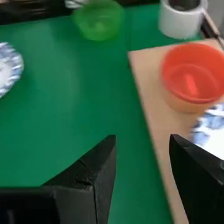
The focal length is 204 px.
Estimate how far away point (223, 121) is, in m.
0.295
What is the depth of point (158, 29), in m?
0.523
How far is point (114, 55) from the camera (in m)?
0.486
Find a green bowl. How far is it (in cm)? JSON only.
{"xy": [96, 18], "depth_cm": 53.5}
